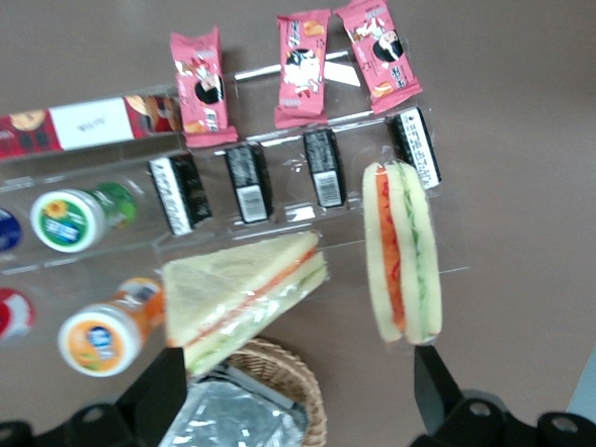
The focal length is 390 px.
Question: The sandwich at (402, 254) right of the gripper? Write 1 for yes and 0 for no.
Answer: 1

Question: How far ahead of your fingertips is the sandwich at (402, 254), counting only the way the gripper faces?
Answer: About 14.3 centimetres along the axis.

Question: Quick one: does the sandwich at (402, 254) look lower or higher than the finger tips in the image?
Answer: The sandwich at (402, 254) is higher in the image.

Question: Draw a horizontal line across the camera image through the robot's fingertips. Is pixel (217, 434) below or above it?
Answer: Pixel (217, 434) appears below the robot's fingertips in the camera image.

